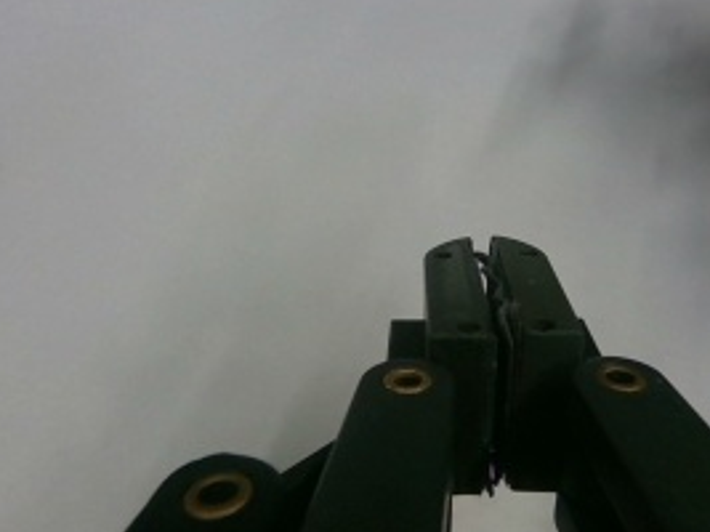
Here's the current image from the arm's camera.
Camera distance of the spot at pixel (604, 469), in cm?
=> 6.1
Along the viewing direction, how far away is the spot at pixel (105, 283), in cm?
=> 20.2
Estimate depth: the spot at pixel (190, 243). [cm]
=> 20.8
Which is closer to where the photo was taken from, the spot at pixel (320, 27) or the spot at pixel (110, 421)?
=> spot at pixel (110, 421)
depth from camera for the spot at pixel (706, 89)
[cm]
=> 24.1
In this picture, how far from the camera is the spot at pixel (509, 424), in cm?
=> 7.9
